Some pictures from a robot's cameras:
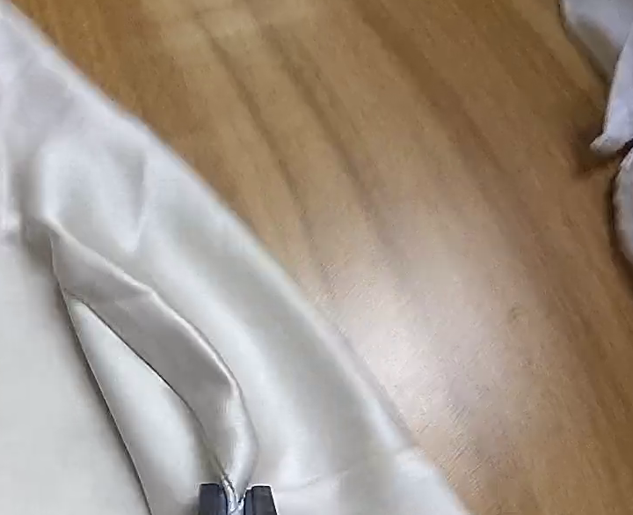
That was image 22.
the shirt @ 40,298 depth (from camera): 20 centimeters.
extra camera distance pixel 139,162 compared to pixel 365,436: 3 centimeters.
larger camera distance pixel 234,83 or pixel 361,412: Pixel 234,83.
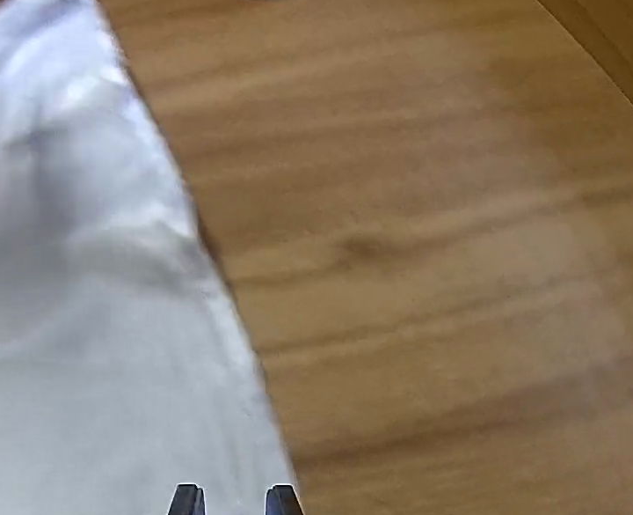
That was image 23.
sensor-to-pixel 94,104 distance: 36 centimeters.
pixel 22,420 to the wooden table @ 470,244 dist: 21 centimeters.
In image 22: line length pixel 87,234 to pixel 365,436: 11 centimeters.
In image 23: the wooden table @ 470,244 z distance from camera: 30 centimeters.
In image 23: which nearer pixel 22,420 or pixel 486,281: Pixel 22,420.
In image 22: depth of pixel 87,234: 21 centimeters.
